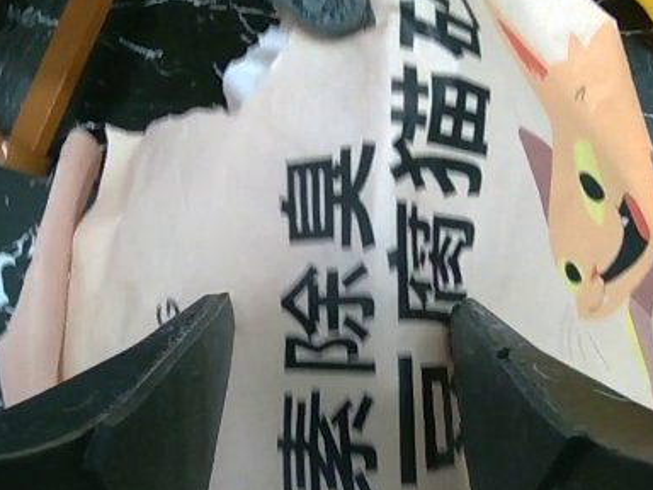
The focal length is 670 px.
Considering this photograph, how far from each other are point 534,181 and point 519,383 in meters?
0.084

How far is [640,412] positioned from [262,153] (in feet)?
0.324

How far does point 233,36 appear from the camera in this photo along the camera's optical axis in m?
0.338

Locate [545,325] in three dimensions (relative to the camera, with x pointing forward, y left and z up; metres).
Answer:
(0.167, -0.056, -0.020)

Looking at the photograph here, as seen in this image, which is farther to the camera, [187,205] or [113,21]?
[113,21]

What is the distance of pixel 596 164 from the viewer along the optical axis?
0.190m

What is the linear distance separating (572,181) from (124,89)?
25.3cm

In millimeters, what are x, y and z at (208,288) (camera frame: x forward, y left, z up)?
(158, 28, -10)

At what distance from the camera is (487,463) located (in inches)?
4.44

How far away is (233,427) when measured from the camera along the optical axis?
0.151 m

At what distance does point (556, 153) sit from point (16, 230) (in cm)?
29.5

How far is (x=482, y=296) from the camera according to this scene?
15.2cm

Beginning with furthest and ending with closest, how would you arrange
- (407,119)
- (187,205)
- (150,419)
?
(187,205), (407,119), (150,419)

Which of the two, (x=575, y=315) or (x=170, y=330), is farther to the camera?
(x=575, y=315)

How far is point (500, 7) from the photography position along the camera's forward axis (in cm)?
17.6

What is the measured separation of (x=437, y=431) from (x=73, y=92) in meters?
0.298

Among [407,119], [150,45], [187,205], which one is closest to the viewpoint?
[407,119]

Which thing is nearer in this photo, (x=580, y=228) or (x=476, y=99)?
(x=476, y=99)

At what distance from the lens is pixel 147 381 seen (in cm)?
9.5

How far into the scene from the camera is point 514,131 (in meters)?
0.162

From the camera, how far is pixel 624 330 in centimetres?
19.1

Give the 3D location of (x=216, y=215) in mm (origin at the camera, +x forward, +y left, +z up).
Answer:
(159, 26, 7)

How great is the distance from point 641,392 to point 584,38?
0.352ft
